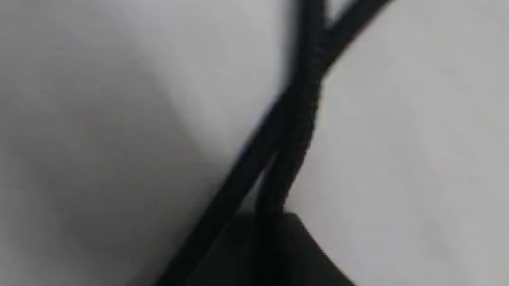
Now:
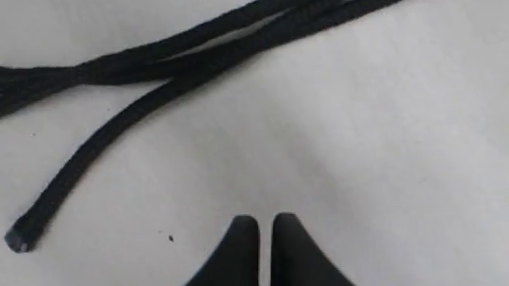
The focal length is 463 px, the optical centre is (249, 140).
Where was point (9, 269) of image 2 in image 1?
out of view
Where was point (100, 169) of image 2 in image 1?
out of view
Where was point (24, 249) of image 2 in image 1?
out of view
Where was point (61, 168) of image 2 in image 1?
out of view
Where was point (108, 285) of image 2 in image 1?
out of view
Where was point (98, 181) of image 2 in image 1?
out of view
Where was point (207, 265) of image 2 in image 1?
on the gripper
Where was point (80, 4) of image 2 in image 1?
out of view
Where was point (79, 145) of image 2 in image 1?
out of view
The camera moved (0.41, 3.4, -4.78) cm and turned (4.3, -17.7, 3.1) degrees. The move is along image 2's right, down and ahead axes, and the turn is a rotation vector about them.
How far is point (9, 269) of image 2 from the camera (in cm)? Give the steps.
Match in image 1: out of view, so can't triangulate
Depth ≈ 17.7 cm
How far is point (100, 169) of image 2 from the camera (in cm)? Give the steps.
Match in image 1: out of view, so can't triangulate
Depth ≈ 17.0 cm
